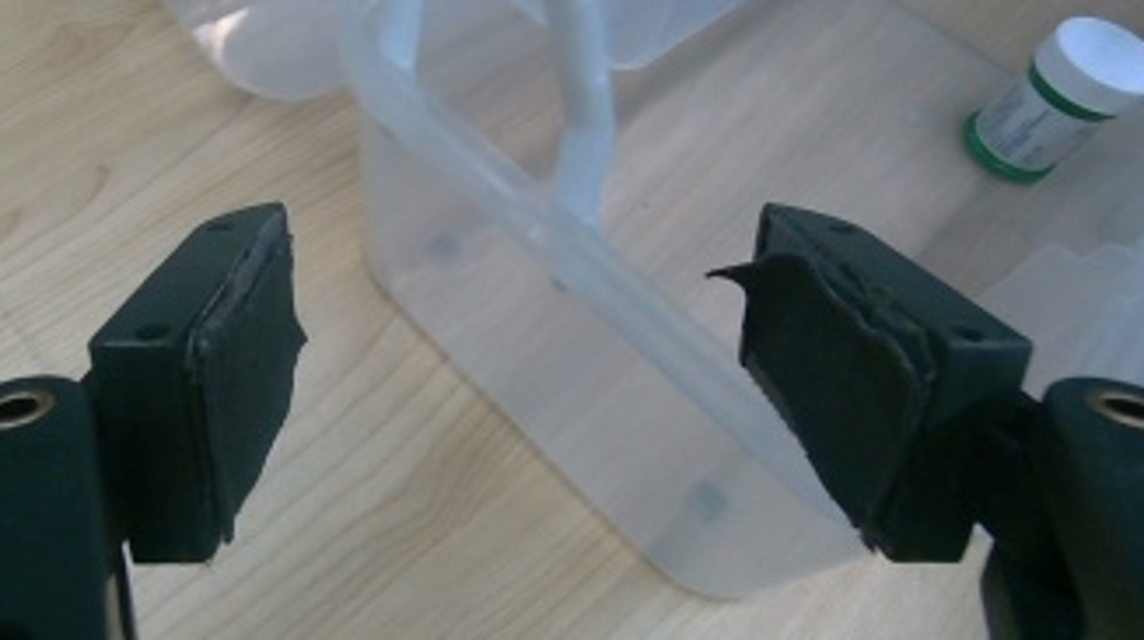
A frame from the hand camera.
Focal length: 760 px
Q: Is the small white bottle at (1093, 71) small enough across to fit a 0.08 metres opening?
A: Yes.
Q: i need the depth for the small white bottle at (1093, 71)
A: 277 millimetres.
